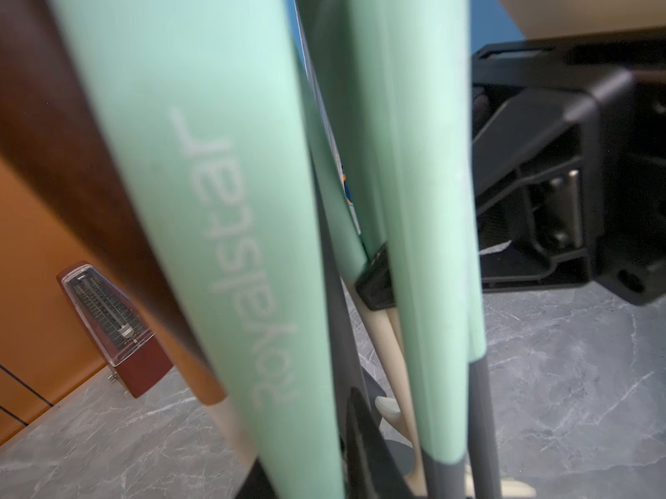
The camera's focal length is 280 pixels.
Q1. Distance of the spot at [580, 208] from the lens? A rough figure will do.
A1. 8 cm

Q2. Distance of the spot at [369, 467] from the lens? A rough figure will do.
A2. 6 cm

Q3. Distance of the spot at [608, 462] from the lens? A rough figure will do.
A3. 29 cm

